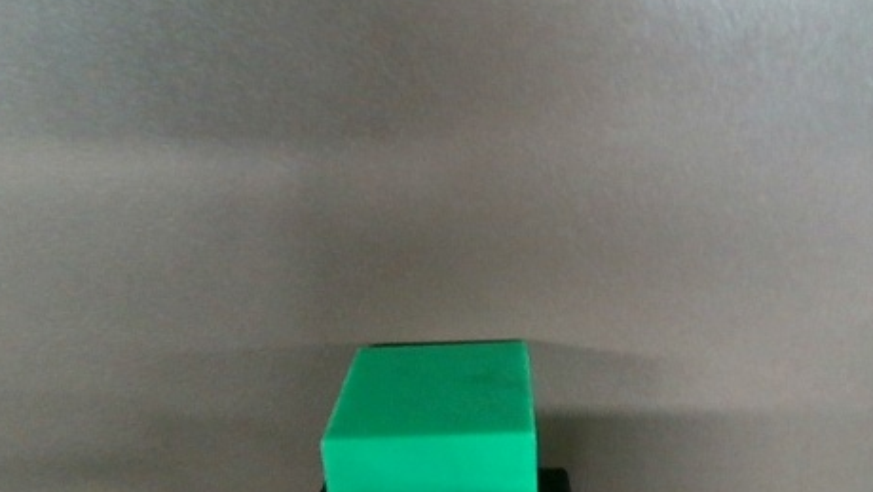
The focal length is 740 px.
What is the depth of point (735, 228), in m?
0.141
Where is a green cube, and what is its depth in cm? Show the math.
Pixel: (429, 441)
Edges: (325, 476), (536, 470)
Apparent span = sqrt((536 - 325)^2 + (476 - 470)^2) = 211 px
True span ≈ 3.5 cm
Depth = focal length * true span / apparent span = 740 * 3.5 / 211 = 12.3 cm
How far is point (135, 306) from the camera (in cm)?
15.1
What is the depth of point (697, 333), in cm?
14.8
